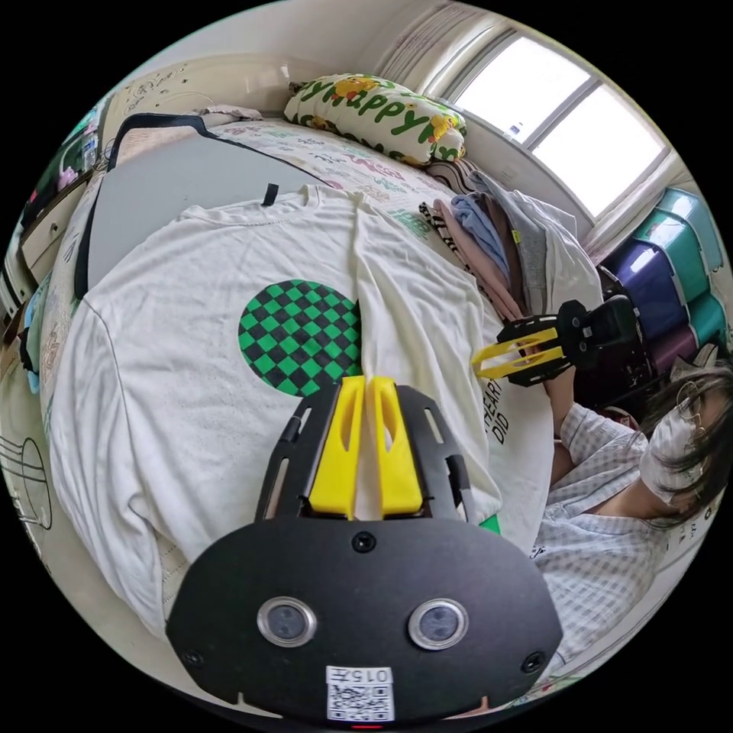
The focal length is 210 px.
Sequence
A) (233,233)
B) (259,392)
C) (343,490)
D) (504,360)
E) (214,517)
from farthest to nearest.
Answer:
1. (504,360)
2. (233,233)
3. (259,392)
4. (214,517)
5. (343,490)

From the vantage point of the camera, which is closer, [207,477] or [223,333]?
[207,477]

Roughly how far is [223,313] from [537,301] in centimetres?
46.8

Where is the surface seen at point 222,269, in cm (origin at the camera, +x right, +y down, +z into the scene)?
(-13.3, -9.6, 15.3)

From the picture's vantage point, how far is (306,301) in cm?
17.6

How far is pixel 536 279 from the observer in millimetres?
301

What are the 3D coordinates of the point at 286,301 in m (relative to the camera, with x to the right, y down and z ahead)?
(-0.071, -0.063, 0.168)

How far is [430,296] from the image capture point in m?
0.236

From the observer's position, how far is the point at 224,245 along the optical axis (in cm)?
16.3

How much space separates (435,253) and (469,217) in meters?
0.146

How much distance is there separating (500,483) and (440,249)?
1.287 ft

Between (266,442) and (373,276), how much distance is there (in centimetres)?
18.8

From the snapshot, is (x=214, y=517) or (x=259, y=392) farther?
(x=259, y=392)

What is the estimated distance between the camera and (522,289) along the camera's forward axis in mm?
327

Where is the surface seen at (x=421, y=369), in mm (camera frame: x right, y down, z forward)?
(46, -6, 189)

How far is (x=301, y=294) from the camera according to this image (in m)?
0.177

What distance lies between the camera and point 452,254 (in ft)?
1.210

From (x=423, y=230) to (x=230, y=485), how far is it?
1.567 ft

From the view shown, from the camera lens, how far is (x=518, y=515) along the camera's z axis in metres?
0.180

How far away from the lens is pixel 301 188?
0.827ft

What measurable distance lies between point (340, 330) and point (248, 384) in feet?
0.281

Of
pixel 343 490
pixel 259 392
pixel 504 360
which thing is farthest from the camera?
pixel 504 360

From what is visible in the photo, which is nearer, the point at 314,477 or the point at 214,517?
the point at 314,477
